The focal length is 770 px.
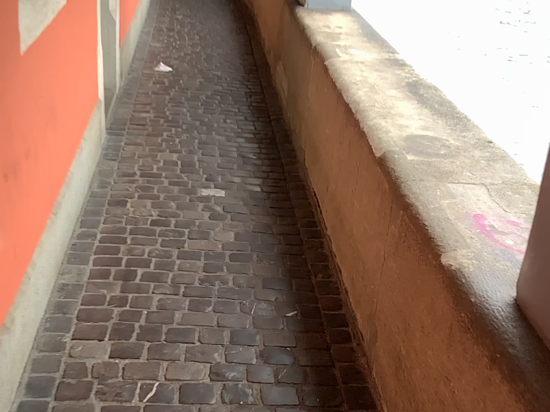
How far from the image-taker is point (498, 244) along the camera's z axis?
5.77ft

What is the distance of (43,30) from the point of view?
2.40 metres

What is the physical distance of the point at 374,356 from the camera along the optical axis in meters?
2.24

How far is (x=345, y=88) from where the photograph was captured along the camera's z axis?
10.00ft

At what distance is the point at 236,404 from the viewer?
2.10 meters

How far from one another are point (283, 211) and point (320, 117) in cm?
46

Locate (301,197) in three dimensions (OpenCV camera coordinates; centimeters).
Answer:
(12, -4, 359)

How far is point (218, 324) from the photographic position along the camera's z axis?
8.18 ft

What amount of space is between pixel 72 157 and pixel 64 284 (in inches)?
22.6

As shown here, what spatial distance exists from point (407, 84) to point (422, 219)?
134 cm

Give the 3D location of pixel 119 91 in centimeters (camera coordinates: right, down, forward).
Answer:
(-99, -72, 495)

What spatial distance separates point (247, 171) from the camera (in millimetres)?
3885

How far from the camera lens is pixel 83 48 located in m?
3.18

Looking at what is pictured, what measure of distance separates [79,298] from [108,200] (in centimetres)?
88

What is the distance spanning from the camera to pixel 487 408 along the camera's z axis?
54.3 inches

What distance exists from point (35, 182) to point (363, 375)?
1120mm

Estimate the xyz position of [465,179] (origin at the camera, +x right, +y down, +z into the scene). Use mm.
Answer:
(530, -75, 2154)
